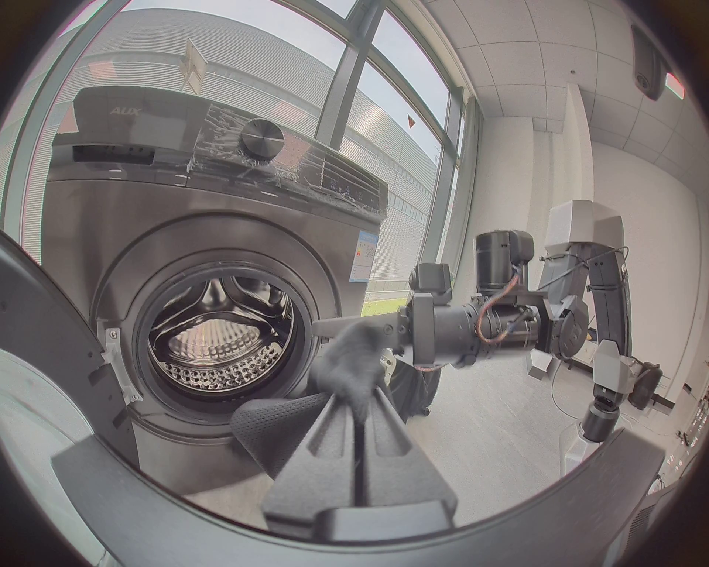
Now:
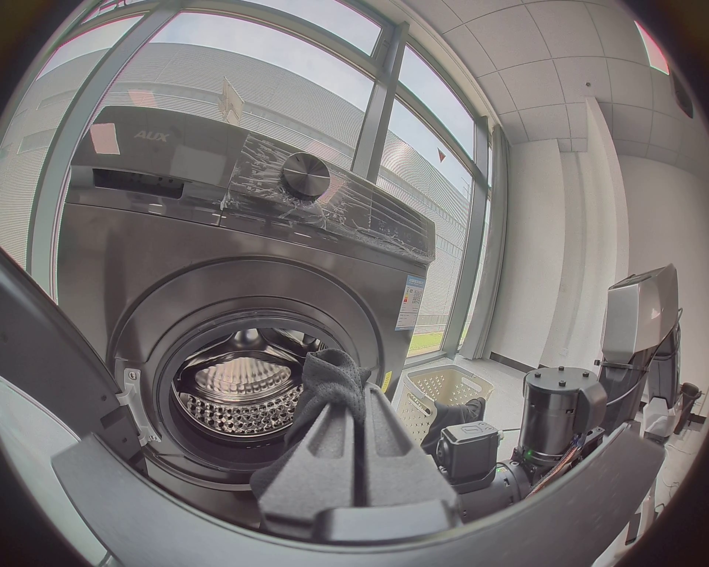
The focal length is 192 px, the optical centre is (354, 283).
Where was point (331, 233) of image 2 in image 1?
[286, 190]
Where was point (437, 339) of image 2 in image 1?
[402, 301]
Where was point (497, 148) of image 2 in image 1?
[469, 119]
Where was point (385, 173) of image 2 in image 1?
[356, 136]
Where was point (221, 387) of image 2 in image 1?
[194, 352]
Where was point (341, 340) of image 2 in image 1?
[299, 289]
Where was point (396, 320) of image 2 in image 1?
[350, 272]
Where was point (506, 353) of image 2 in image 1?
hidden
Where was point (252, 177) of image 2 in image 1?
[214, 142]
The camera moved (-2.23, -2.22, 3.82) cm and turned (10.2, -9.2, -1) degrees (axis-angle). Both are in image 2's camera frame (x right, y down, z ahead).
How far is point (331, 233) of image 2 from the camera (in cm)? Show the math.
Match in image 1: (286, 190)
Lens distortion: too large to triangulate
Estimated depth ≈ 24.5 cm
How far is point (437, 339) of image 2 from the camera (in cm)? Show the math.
Match in image 1: (402, 301)
Lens distortion: small
With the camera's turn undone = (402, 301) rotated by (-10.2, 9.2, 1) degrees = (438, 340)
Shift in x = 438 − 437 = 1 px, too small to triangulate
Estimated depth ≈ 186.2 cm
